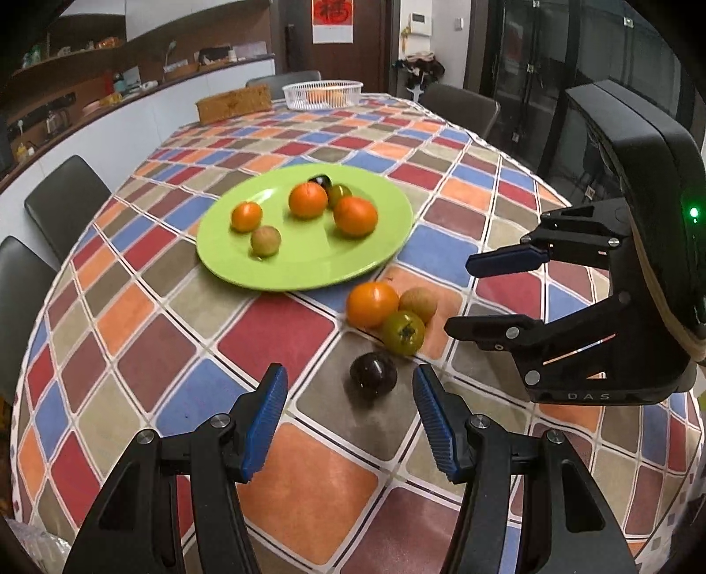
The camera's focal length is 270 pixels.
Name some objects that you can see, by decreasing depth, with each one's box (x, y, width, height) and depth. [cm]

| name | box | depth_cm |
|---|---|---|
| black chair | [246, 70, 75, 30] | 90.6 |
| brown woven basket | [196, 85, 76, 40] | 66.5 |
| white plastic basket | [283, 80, 80, 31] | 61.3 |
| black chair | [419, 83, 81, 57] | 53.4 |
| green tomato | [326, 184, 27, 25] | 26.8 |
| green oval plate | [197, 163, 216, 128] | 23.8 |
| brown round fruit | [251, 226, 30, 32] | 22.0 |
| brown round fruit | [399, 287, 39, 38] | 18.3 |
| green tomato | [381, 310, 44, 46] | 16.5 |

